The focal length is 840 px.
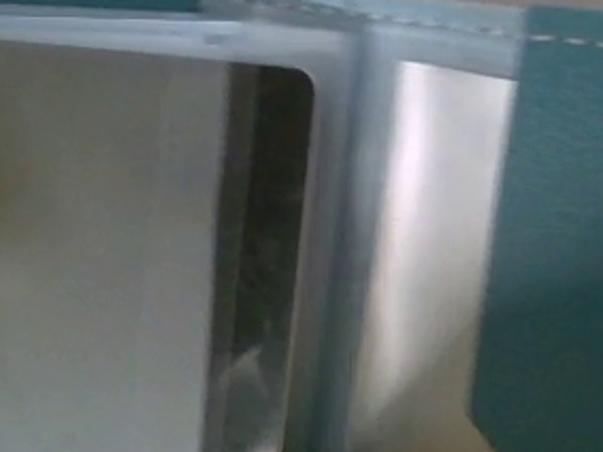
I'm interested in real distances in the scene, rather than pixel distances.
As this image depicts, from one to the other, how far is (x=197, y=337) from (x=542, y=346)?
0.038 m

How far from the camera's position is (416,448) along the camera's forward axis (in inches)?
3.49

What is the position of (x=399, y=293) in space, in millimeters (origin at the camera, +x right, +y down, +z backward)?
(10, 7, -88)

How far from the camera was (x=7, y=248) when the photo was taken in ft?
0.357

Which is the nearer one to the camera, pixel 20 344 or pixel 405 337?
pixel 405 337

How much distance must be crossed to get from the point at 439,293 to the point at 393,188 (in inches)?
0.47

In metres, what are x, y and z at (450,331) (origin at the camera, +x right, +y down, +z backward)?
(0.015, 0.011, -0.084)

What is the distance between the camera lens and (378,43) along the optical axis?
88mm

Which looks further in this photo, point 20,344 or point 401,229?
point 20,344

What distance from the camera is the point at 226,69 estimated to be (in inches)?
3.53

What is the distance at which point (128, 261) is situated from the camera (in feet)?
0.324

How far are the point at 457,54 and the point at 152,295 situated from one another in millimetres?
44

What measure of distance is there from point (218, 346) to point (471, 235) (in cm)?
3.1

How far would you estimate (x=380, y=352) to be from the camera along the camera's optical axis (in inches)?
3.56

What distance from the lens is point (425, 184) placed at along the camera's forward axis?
86 millimetres

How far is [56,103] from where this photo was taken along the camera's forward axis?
0.339 feet

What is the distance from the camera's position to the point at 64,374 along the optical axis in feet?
0.344

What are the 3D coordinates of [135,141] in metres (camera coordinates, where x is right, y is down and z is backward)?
(-0.019, -0.010, -0.097)
